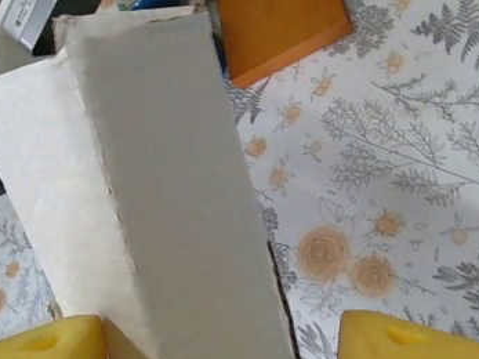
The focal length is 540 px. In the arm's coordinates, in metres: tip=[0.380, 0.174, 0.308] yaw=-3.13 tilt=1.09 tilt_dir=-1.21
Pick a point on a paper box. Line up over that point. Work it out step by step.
Paper box: at (111, 138)
Where the gripper would land: (222, 337)
Error right in the picture: about 0.004 m
Error up in the picture: about 0.022 m
Picture right, in the arm's axes = (cos(yaw), sin(yaw)) = (cos(-3.13), sin(-3.13)) = (-1.000, -0.012)
Picture up, in the arm's axes = (-sin(yaw), cos(yaw)) = (0.012, -1.000)
Move = error right * picture right + error up * picture up = 0.004 * (-1.000, -0.012) + 0.022 * (0.012, -1.000) = (-0.004, -0.022) m
New position = tip + move = (0.380, 0.174) + (-0.004, -0.022) = (0.376, 0.152) m
Length of the move = sqrt((-0.004)^2 + (-0.022)^2) = 0.022 m
Lined up before the move (within 0.02 m)? 0.022 >= 0.02, so no
